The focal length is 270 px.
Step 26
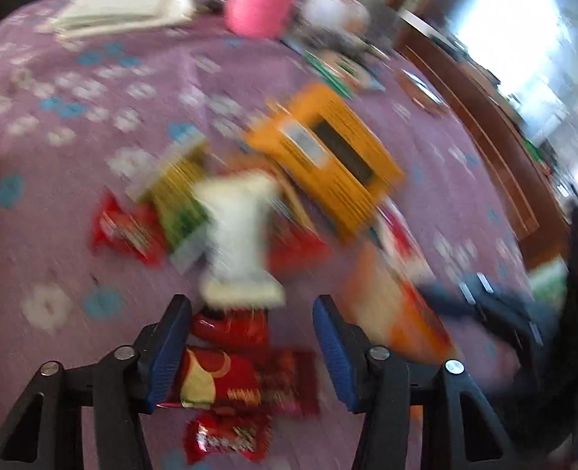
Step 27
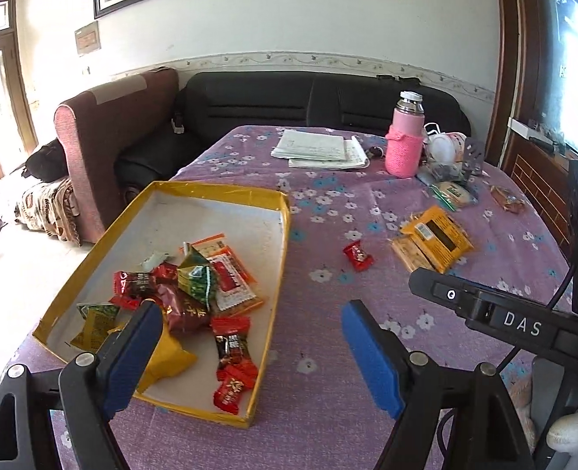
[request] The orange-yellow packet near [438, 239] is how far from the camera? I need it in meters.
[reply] 0.358 m.
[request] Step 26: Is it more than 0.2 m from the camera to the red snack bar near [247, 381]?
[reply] Nope.
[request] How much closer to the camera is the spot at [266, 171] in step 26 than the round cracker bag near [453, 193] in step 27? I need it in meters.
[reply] 0.336 m.
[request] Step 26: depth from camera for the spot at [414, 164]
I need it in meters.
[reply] 0.276 m.
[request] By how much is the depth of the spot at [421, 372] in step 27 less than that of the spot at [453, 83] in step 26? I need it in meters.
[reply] 0.756 m.
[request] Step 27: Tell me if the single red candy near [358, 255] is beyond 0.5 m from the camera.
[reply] Nope.
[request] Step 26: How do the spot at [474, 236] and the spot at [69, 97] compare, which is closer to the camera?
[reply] The spot at [69, 97].
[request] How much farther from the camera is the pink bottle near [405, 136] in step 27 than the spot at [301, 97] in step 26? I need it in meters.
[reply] 0.323 m.
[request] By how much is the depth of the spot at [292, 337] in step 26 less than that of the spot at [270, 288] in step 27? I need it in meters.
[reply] 0.174 m.
